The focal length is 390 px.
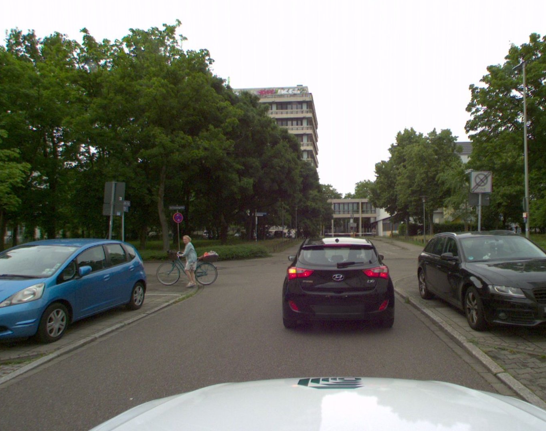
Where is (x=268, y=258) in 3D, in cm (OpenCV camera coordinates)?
(-16, 268, 2473)

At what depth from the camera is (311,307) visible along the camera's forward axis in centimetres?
562

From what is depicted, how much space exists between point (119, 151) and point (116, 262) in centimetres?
1810

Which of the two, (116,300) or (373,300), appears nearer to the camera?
(373,300)

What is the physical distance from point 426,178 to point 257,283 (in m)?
33.2

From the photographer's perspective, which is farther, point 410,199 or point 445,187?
point 410,199

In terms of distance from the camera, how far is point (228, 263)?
70.5ft

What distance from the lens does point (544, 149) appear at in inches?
867

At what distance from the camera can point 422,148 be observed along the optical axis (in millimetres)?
40531

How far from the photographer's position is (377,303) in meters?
5.60

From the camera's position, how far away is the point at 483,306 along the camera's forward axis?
196 inches

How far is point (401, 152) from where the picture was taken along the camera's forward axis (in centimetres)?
4685

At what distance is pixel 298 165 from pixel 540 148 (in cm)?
1716

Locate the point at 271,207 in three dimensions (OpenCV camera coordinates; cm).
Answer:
(11, -93, 4644)

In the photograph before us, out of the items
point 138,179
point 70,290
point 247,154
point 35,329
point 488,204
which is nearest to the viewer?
point 35,329

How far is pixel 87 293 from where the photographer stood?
708 centimetres

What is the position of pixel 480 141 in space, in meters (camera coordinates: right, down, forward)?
(13.35, -4.66, 23.51)

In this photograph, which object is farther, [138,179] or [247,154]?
[247,154]

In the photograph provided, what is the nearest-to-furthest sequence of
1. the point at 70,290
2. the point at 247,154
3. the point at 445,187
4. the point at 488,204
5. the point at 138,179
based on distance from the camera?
the point at 70,290
the point at 138,179
the point at 247,154
the point at 445,187
the point at 488,204

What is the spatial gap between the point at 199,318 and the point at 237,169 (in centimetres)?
2196

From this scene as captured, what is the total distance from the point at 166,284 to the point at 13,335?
279 inches

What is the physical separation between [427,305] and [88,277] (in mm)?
6177

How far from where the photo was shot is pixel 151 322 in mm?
7444
